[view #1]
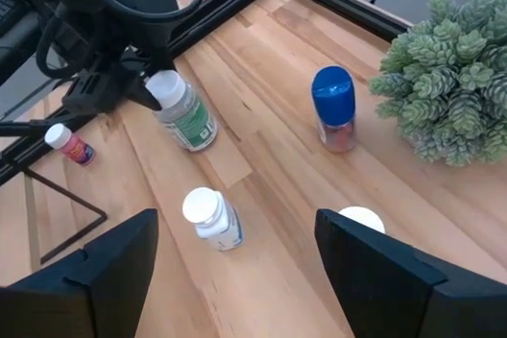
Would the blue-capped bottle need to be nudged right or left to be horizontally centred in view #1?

Left

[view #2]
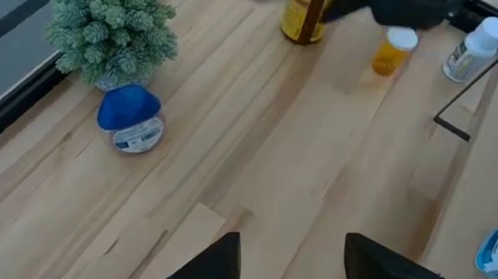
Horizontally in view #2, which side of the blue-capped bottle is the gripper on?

Right

